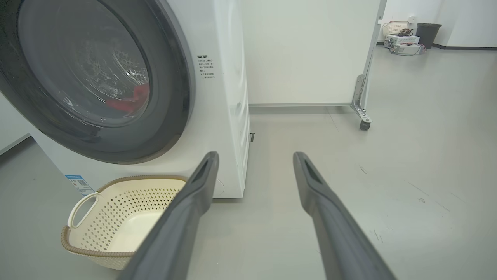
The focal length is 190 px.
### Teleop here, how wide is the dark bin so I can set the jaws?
~0.21 m

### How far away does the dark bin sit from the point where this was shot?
~1.94 m

